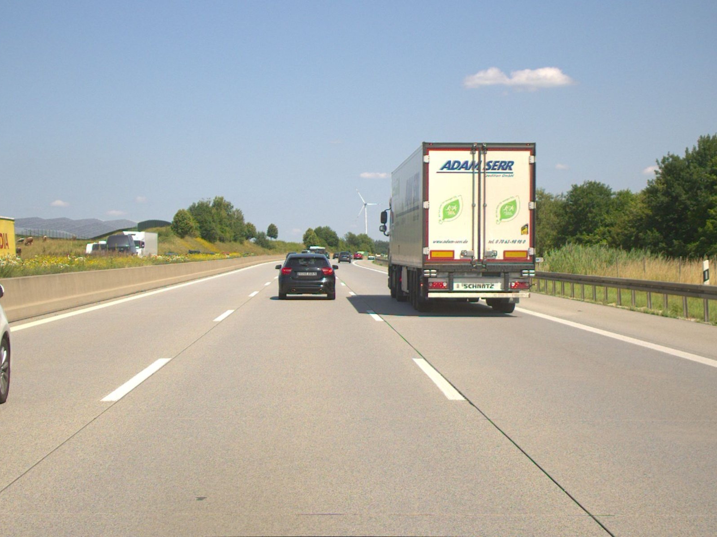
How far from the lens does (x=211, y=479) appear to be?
9915 millimetres

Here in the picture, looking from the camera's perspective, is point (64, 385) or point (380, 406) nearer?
point (380, 406)

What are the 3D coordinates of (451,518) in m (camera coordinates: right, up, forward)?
(0.53, -1.41, 8.69)

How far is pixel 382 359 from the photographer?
20727 millimetres

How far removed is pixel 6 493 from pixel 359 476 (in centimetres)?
229

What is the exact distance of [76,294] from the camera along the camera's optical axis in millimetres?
38600

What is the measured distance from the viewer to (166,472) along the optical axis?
1032 cm

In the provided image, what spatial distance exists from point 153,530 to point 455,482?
246cm

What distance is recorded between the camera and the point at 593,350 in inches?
925

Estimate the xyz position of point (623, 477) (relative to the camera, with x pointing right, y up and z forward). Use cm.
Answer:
(177, -139, 1031)

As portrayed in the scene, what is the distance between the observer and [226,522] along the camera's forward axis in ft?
27.8

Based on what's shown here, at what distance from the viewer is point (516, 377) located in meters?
18.2

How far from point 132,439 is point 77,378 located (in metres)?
5.61

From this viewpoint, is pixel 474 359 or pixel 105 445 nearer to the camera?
pixel 105 445

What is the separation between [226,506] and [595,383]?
9230 millimetres

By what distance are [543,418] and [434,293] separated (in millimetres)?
22815

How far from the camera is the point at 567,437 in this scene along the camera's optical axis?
1245cm

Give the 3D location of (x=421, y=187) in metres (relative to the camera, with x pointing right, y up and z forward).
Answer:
(1.69, 2.14, 40.92)

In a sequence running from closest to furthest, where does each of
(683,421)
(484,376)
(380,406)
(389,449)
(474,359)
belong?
1. (389,449)
2. (683,421)
3. (380,406)
4. (484,376)
5. (474,359)

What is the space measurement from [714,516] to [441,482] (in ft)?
6.01

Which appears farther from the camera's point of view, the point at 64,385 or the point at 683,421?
the point at 64,385

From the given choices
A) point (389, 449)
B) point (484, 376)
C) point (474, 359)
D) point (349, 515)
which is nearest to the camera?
point (349, 515)

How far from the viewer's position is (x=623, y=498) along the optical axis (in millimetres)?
9476
